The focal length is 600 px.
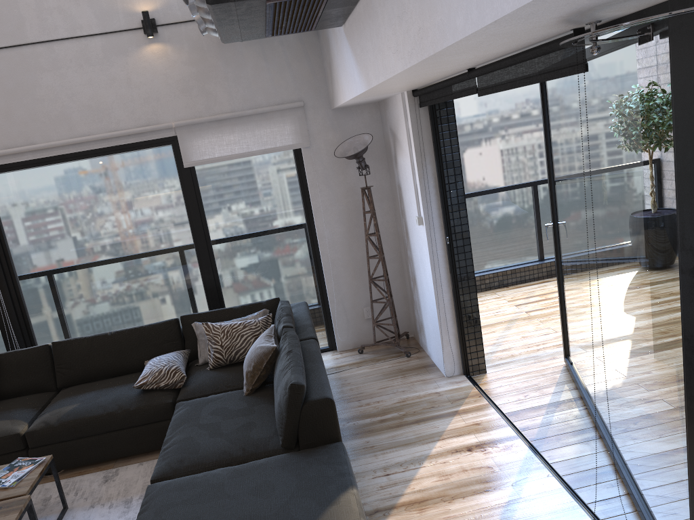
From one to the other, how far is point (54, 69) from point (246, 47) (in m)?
1.45

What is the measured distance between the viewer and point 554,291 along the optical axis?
607 cm

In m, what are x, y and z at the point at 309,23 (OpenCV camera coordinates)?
(-0.21, -1.34, 3.28)

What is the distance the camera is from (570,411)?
372 centimetres

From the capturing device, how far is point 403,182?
4573 mm

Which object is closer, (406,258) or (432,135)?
(432,135)

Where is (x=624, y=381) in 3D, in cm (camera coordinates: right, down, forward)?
(127, 51, 274)

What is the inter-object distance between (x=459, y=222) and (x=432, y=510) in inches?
78.6

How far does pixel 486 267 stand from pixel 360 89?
3.59 meters

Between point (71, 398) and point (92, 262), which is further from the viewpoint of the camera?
point (92, 262)

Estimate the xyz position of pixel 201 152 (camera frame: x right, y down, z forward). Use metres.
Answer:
(-1.16, -0.93, 4.81)

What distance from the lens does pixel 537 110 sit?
39215mm

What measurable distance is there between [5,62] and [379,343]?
362 centimetres

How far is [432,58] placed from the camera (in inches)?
82.1

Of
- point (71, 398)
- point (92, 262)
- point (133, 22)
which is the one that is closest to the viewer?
point (71, 398)

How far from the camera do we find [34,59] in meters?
4.52

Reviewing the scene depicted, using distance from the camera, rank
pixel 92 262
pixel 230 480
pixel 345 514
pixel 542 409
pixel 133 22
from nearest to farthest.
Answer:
pixel 345 514
pixel 230 480
pixel 542 409
pixel 133 22
pixel 92 262

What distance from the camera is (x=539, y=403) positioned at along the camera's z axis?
388 centimetres

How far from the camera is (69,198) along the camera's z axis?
4.83 metres

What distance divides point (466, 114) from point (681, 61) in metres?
40.7

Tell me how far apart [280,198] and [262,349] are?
168 centimetres

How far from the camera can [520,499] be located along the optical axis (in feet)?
9.56

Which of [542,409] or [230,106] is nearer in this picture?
[542,409]
